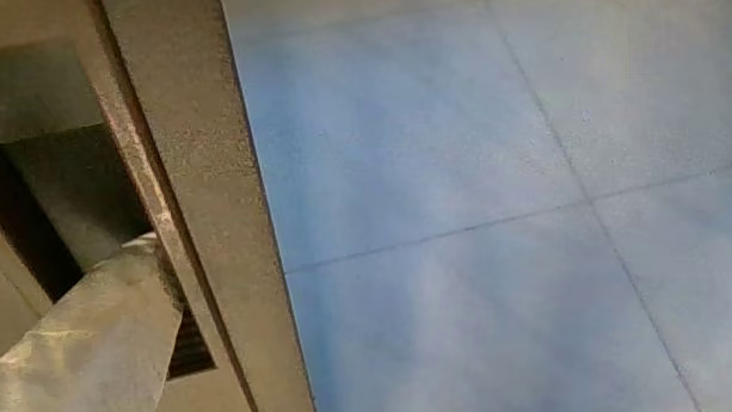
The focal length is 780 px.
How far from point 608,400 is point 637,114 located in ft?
2.119

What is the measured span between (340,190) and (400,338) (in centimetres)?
32.6

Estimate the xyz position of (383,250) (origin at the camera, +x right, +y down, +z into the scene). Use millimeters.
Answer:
(33, 82, 1402)

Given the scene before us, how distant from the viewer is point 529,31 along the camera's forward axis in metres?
1.732

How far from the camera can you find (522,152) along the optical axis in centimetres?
153.4

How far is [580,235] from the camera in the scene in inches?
55.76

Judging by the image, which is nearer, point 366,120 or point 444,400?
point 444,400

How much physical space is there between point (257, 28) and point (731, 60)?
102.4cm

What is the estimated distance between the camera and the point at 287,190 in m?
1.476

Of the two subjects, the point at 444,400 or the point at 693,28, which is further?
the point at 693,28

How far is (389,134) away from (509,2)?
0.474 metres

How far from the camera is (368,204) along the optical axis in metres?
1.460

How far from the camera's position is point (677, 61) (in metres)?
1.679

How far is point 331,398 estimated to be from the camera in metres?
1.232

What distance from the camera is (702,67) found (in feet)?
5.474

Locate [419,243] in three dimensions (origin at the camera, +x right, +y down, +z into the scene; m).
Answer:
(0.098, 0.070, 1.409)

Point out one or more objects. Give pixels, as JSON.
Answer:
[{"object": "recessed handle", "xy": [13, 161]}]
